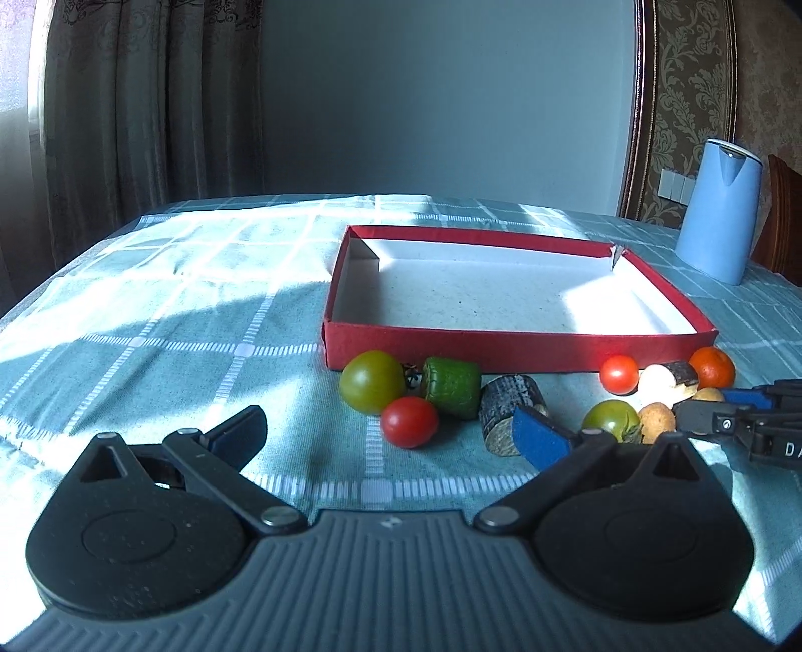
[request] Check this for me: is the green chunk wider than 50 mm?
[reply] No
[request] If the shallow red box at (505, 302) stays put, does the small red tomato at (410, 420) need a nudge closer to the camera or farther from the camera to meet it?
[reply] farther
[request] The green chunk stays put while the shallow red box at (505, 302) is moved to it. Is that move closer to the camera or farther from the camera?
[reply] closer
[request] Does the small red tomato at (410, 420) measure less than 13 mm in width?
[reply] No
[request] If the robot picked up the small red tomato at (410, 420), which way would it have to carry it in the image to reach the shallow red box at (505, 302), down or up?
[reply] up
